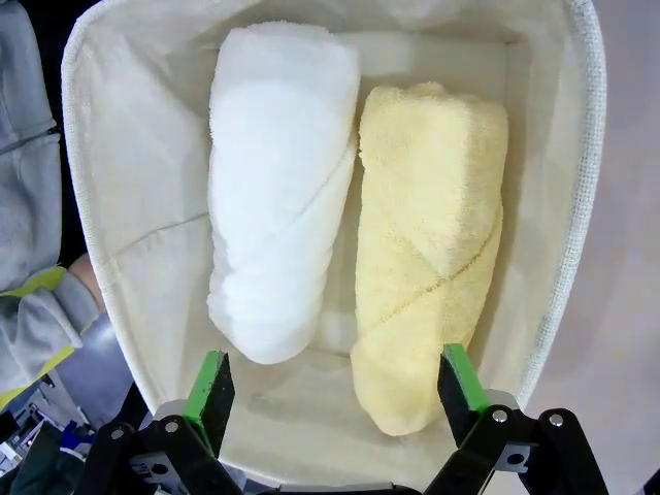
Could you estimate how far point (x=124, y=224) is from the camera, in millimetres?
Estimated at 203 mm.
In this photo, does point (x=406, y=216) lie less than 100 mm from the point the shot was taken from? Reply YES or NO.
NO
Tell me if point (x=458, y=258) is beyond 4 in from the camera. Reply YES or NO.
YES
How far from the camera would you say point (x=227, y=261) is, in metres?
The depth is 0.23 m.
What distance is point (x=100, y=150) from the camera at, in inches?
7 in.
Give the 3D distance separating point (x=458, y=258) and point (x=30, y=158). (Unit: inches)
I get 15 in.
